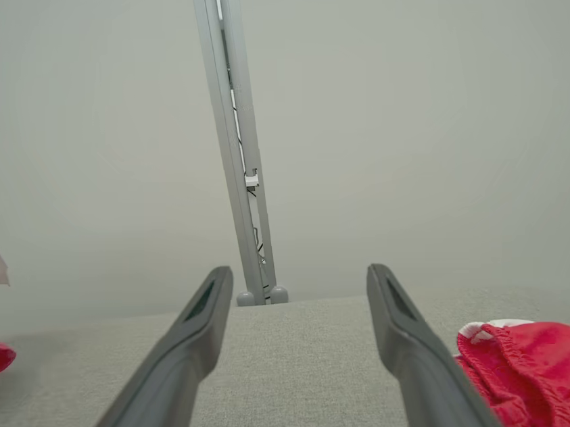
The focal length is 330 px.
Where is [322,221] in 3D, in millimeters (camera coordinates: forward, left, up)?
(690, -76, -17)

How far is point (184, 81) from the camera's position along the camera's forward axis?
619 mm

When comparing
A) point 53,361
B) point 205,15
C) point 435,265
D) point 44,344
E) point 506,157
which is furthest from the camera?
point 435,265

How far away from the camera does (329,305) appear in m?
0.420

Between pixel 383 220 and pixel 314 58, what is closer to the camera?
pixel 314 58

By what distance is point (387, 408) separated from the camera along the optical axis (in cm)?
24.0

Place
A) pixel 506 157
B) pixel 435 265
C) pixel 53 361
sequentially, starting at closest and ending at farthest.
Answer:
1. pixel 53 361
2. pixel 506 157
3. pixel 435 265

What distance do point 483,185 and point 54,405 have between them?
73.9cm

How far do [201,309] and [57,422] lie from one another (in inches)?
11.07

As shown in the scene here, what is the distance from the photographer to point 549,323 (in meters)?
0.273

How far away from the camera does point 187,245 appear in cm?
70.0

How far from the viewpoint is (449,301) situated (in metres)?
0.393

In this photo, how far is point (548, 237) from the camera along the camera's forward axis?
67.8 cm

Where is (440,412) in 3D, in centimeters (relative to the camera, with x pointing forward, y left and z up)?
(5.7, -2.9, -3.7)

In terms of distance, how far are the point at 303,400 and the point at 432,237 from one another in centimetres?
53.2

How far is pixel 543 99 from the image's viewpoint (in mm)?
608

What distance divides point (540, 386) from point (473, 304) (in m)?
0.197

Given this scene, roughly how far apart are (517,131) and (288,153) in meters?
0.434

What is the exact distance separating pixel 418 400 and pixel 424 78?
2.137 feet

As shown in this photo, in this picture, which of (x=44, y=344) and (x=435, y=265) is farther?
(x=435, y=265)

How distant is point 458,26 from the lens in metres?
0.585

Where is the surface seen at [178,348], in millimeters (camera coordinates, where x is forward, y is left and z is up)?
(72, 24, -30)

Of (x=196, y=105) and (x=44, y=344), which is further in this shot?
(x=196, y=105)
